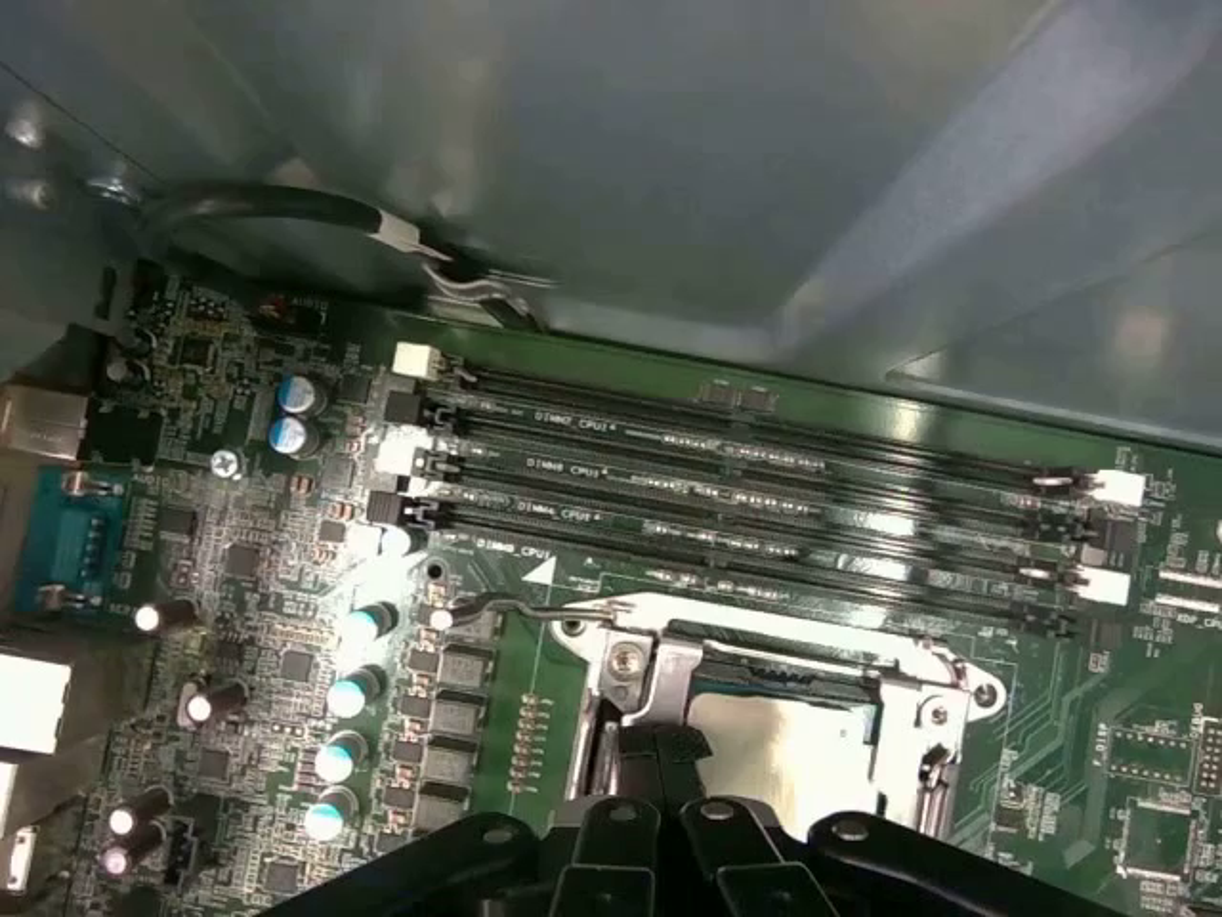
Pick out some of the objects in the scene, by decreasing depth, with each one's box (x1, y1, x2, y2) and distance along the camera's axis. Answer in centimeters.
- black square chip: [178, 336, 216, 371]; 16.9 cm
- green circuit board: [67, 275, 1222, 915]; 16.9 cm
- black square chip: [317, 520, 348, 543]; 16.7 cm
- black square chip: [225, 544, 260, 579]; 16.7 cm
- black square chip: [281, 650, 313, 682]; 16.6 cm
- black square chip: [199, 749, 231, 781]; 16.5 cm
- black square chip: [262, 862, 300, 896]; 16.5 cm
- cylindrical capacitor: [105, 357, 151, 390]; 16.5 cm
- cylindrical capacitor: [275, 374, 328, 416]; 16.1 cm
- cylindrical capacitor: [267, 415, 321, 458]; 16.1 cm
- cylindrical capacitor: [107, 785, 172, 837]; 16.1 cm
- cylindrical capacitor: [134, 598, 200, 634]; 16.0 cm
- cylindrical capacitor: [340, 602, 397, 648]; 16.0 cm
- cylindrical capacitor: [315, 730, 369, 785]; 15.9 cm
- cylindrical capacitor: [327, 667, 382, 718]; 15.9 cm
- cylindrical capacitor: [304, 785, 359, 842]; 15.8 cm
- cylindrical capacitor: [185, 682, 248, 726]; 15.8 cm
- cylindrical capacitor: [99, 821, 166, 877]; 15.3 cm
- black cable: [143, 183, 382, 237]; 10.9 cm

